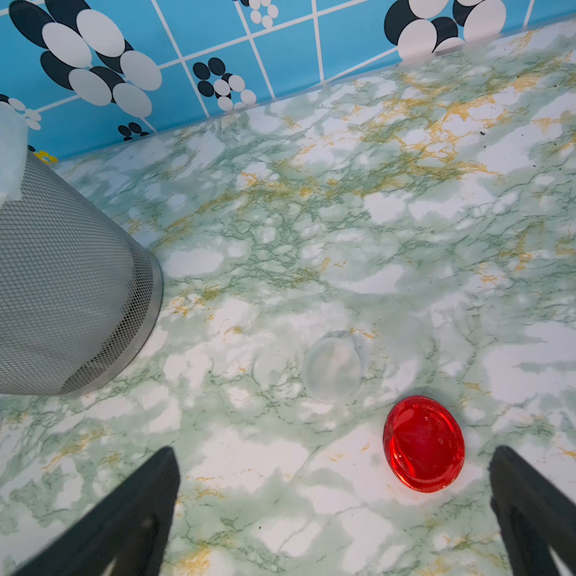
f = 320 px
In the gripper's forward direction, the gap from the tips to the loose red lid measures 0.11m.
To grasp the loose red lid, the jaws have to slide right.
